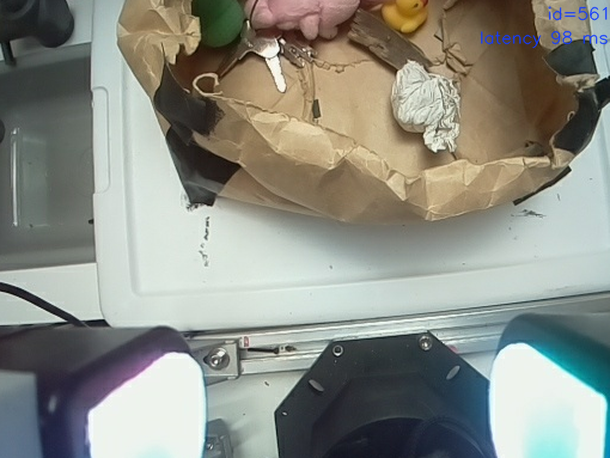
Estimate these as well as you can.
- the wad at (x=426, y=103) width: 4.5 cm.
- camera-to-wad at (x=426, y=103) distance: 25.9 cm.
